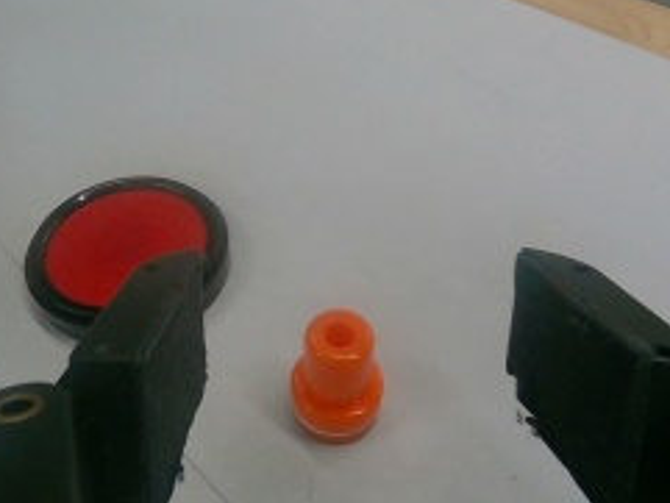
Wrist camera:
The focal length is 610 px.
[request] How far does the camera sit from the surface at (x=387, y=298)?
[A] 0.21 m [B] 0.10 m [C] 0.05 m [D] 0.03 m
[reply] A
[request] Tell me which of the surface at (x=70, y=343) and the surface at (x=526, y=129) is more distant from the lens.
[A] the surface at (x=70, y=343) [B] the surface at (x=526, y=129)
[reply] B
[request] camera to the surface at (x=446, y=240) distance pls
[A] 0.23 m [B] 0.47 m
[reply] A
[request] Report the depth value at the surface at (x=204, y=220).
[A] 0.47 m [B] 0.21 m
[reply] B
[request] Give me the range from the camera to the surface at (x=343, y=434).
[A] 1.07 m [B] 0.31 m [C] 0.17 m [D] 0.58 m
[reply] C
